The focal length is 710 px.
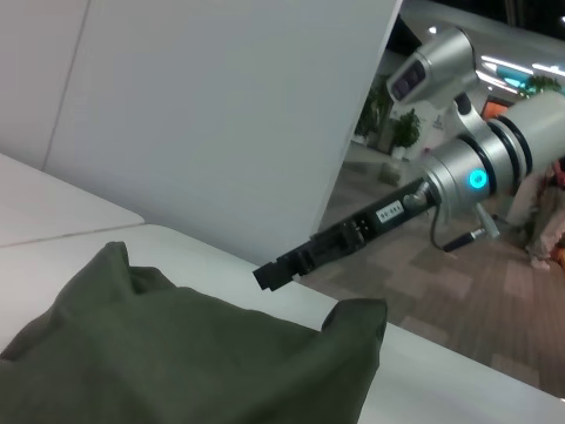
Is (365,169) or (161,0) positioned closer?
(161,0)

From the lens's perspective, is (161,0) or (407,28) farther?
(407,28)

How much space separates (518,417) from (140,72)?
2.029 feet

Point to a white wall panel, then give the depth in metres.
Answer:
(219, 80), 0.913 metres

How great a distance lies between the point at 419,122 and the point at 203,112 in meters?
6.013

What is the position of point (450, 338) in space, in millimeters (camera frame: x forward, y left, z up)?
(3431, -809, -612)

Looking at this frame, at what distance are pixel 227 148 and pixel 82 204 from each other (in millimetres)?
192

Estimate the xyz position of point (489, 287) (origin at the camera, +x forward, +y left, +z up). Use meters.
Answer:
(4.865, -1.409, -0.514)

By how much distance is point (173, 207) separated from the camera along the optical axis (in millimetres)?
952

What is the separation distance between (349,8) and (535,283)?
201.85 inches

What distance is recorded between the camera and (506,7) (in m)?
6.512

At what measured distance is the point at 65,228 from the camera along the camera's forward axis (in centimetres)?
77.4

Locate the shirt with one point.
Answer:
(160, 398)

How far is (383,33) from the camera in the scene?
33.36 inches

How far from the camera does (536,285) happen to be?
546.3cm

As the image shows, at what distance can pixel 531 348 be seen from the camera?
12.199ft

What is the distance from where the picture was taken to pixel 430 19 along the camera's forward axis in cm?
670.1

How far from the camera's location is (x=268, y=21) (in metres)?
0.885
